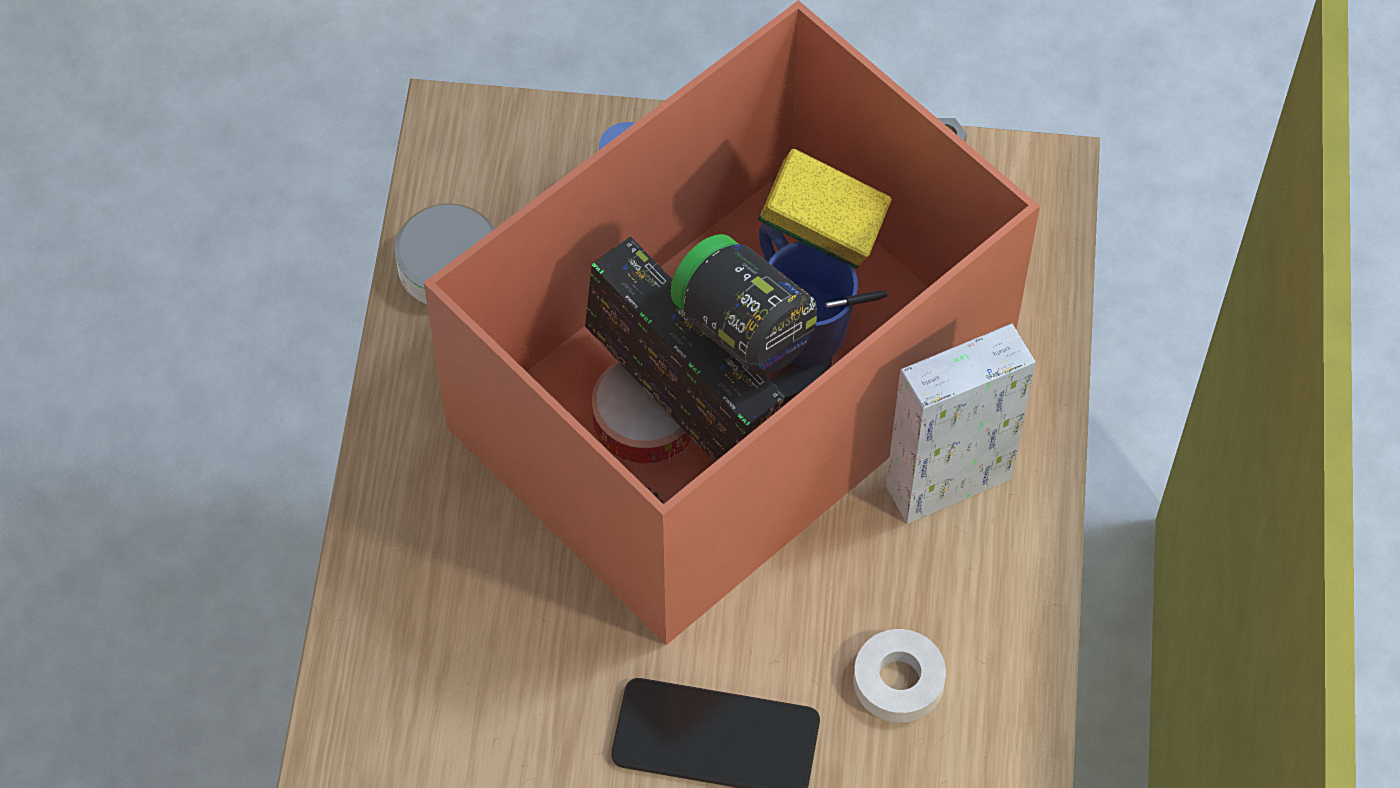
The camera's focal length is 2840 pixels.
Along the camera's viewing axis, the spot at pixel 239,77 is 3.31 m out.
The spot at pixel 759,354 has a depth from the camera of 2.08 m.
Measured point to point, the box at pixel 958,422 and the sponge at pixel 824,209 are 0.21 m apart.
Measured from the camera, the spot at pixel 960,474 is 2.20 m away.
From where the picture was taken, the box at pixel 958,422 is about 2.11 m away.
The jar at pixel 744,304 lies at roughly 2.08 m from the camera.
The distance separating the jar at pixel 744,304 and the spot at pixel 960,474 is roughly 0.24 m.
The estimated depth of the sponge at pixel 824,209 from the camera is 2.20 m.
